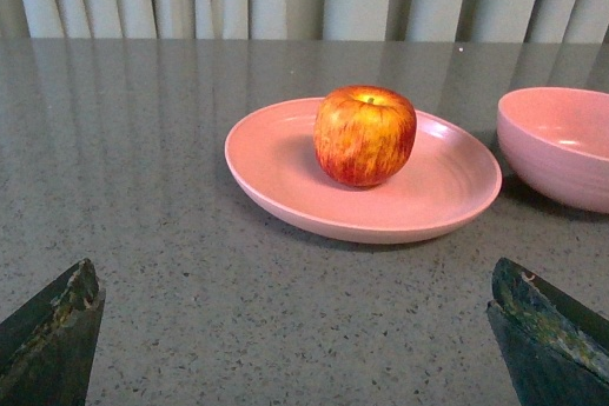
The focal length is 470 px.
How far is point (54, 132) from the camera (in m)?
0.43
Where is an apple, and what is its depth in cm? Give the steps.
Pixel: (363, 135)
Endpoints: (313, 129), (414, 143)
Size in the image = sqrt((414 - 313)**2 + (143 - 129)**2) = 102 px
Physical size ~ 6.7 cm
Distance from the camera = focal length * physical size / size in the image = 470 * 6.7 / 102 = 30.9 cm
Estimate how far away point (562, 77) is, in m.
0.58
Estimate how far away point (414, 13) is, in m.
0.71
